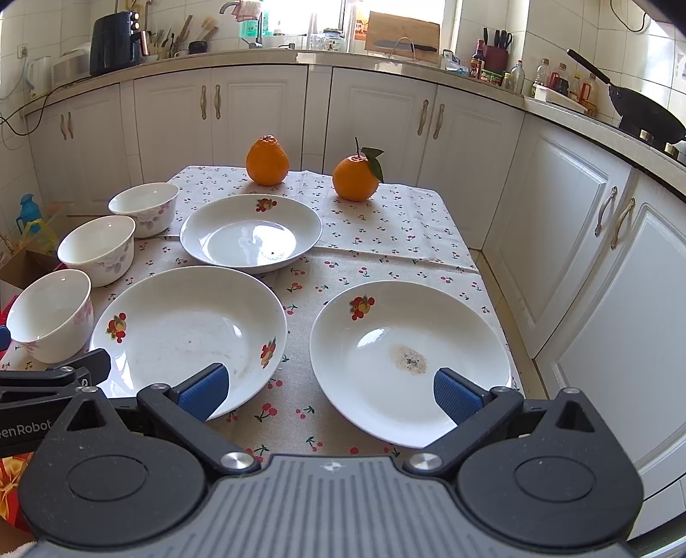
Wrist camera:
### How far away does the spot at (358, 231) sit from the point where this was shot?
~469 millimeters.

### What's the depth of the spot at (269, 85) in this frame?
~971 millimeters.

### dist the spot at (383, 27) to the spot at (149, 353)?
~1620 millimeters.

